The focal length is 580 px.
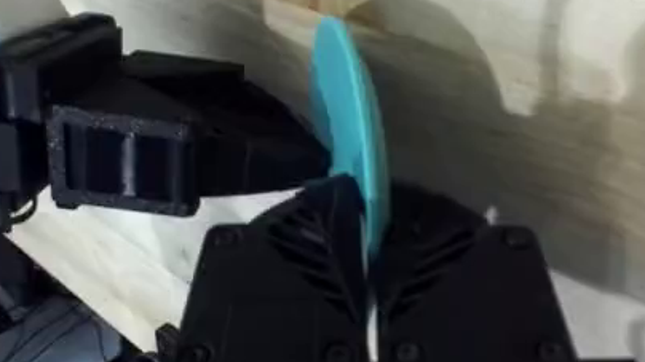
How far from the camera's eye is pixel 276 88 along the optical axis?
28.2cm

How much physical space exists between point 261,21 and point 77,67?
0.274ft

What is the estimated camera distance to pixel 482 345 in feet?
0.38

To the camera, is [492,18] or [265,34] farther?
[265,34]

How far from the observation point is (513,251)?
141 millimetres

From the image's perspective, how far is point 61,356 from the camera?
8.288ft

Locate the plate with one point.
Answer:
[347, 134]

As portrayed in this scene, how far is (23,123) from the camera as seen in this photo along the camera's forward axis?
0.688 feet

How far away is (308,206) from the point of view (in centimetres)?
16.6

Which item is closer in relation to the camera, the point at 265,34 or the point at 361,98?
the point at 361,98

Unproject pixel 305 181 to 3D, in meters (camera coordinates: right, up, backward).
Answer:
(-0.007, 0.000, -0.245)

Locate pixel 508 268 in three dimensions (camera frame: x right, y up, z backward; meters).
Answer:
(0.044, -0.021, -0.136)

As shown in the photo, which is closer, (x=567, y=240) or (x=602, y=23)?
(x=602, y=23)

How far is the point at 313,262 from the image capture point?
0.488 feet

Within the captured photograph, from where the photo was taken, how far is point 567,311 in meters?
0.23

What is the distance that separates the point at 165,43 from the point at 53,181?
5.11 inches

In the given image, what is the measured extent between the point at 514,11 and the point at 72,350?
106.50 inches
